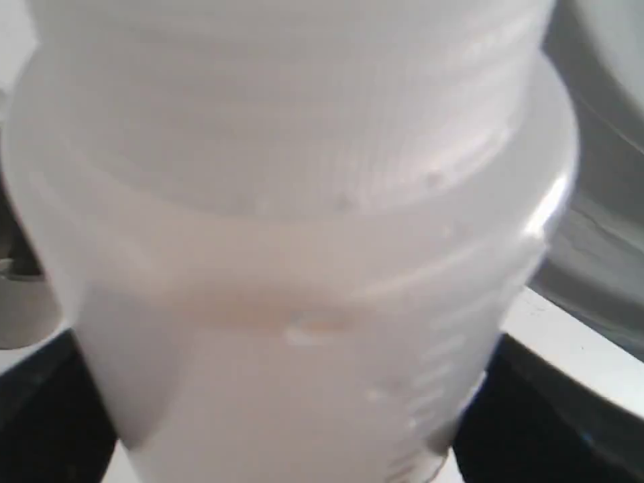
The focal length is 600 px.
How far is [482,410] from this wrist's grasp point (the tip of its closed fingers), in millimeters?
38

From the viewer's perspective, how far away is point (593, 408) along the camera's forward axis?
0.084m

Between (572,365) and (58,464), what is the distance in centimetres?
56.0

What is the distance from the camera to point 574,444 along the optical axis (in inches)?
2.94

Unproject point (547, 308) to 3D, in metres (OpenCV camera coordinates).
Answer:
(0.217, 0.065, 0.601)

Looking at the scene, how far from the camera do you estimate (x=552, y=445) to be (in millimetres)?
80

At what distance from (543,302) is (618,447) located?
0.560m

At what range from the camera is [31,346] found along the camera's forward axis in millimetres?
358

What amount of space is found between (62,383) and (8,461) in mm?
18

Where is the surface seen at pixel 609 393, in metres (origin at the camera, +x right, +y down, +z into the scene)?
(0.262, 0.139, 0.575)

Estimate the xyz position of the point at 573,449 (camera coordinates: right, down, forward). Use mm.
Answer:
(30, 25, 75)

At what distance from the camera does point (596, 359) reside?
59.6 centimetres

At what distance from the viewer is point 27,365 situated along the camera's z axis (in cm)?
8.9

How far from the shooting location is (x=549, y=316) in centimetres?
59.6

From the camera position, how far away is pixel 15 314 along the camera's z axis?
0.959 ft

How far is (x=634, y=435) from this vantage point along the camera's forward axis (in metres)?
0.077
